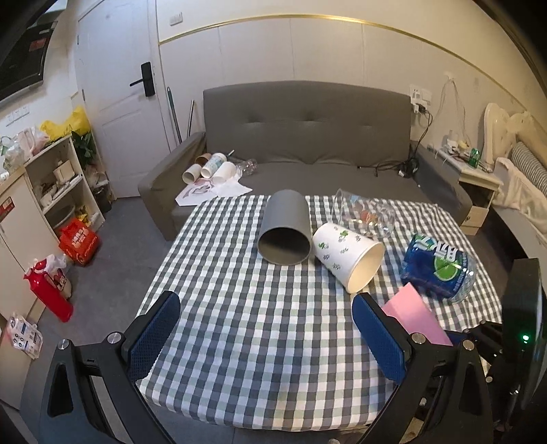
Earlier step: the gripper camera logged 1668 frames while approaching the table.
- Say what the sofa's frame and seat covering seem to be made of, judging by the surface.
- Grey leather or faux leather
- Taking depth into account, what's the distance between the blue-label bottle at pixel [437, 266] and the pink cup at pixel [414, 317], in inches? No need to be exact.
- Close to 4 in.
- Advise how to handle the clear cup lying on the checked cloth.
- Grip it gently to avoid crushing it
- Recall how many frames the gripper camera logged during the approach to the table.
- The gripper camera logged 1668 frames.
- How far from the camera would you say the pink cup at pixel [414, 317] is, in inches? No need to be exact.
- The camera is 6 in from the pink cup at pixel [414, 317].
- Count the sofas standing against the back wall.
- There is one sofa against the back wall.
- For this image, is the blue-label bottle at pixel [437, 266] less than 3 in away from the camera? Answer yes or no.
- no
